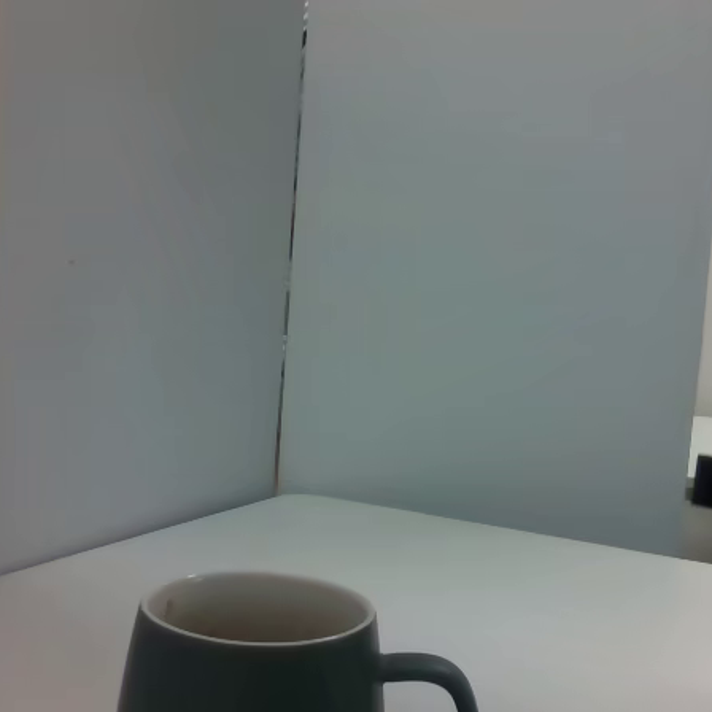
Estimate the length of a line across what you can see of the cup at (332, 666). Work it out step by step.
Real size ≈ 11.0 cm
Opposite edges: (124, 666), (456, 666)
Apparent size = 456 - 124 = 332 px
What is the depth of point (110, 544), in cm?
73.2
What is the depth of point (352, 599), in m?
0.343
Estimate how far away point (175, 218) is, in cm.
75.8
